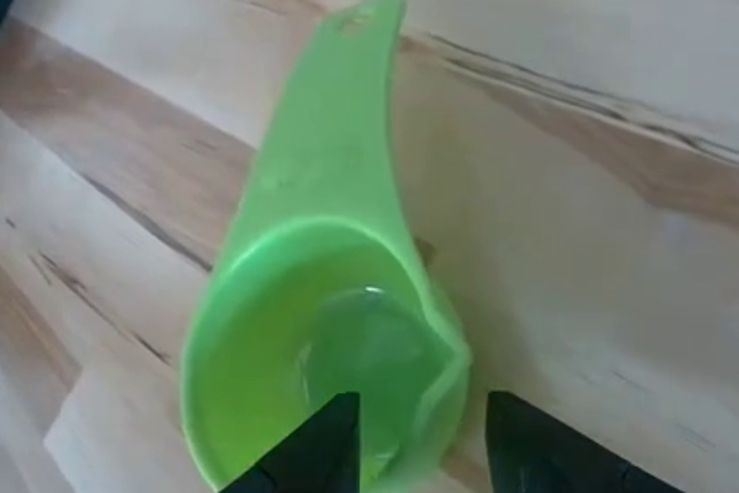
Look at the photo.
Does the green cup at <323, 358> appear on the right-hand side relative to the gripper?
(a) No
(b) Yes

(a) No

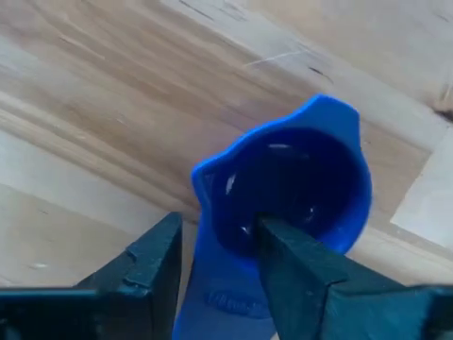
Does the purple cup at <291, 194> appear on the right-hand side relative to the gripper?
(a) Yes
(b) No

(a) Yes

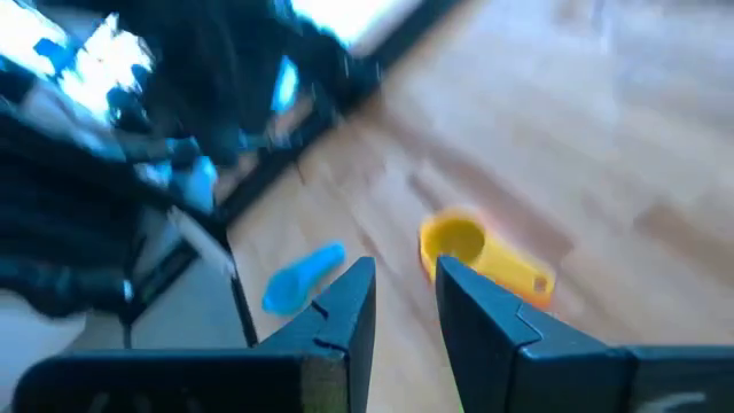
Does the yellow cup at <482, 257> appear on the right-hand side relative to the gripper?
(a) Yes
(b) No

(a) Yes

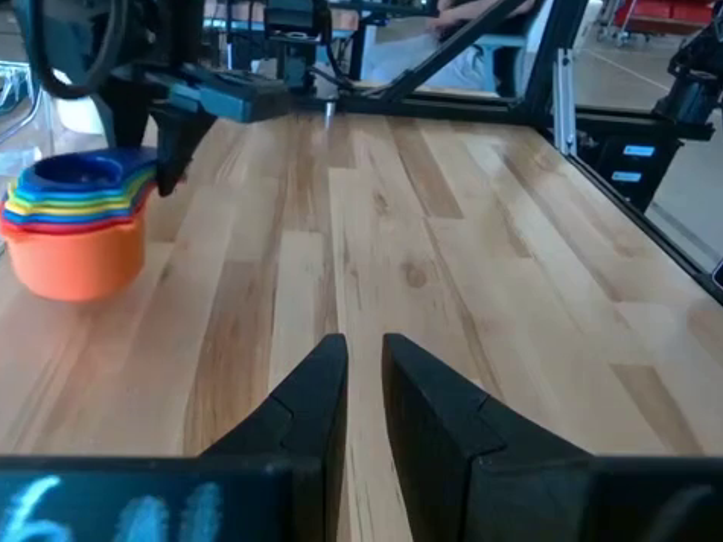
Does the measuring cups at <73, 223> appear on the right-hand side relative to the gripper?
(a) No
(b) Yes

(a) No

